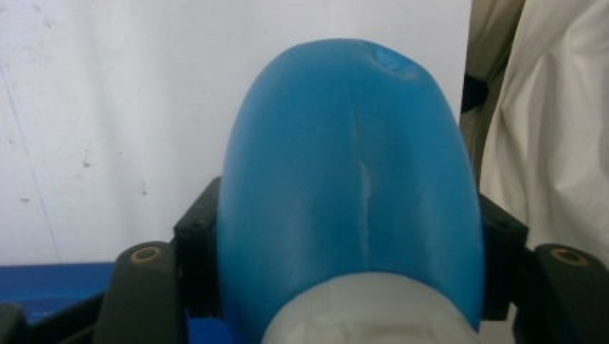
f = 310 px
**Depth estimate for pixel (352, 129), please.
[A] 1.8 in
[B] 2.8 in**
[B] 2.8 in

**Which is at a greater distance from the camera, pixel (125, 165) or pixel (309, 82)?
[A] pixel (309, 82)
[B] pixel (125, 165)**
[B] pixel (125, 165)

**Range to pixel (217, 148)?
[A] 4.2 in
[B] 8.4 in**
[B] 8.4 in

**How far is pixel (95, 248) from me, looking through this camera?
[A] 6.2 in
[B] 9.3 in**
[B] 9.3 in

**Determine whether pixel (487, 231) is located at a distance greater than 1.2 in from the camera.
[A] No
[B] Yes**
[B] Yes

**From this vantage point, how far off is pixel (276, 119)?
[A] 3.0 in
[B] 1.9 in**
[A] 3.0 in

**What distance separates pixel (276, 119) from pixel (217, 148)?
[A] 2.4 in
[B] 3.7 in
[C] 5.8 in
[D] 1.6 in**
[C] 5.8 in

